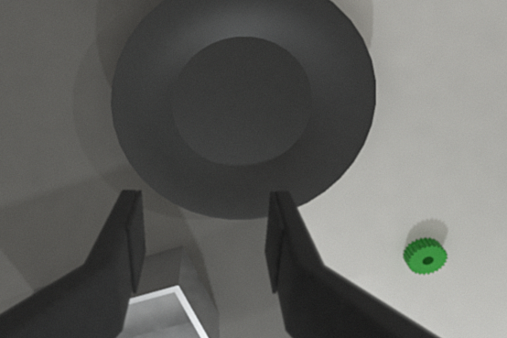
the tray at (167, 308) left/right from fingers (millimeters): 33 to the left
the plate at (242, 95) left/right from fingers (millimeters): 21 to the right
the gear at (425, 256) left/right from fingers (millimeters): 154 to the right
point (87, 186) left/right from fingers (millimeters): 82 to the left
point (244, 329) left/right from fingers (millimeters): 29 to the right
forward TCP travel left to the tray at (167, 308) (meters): 0.127
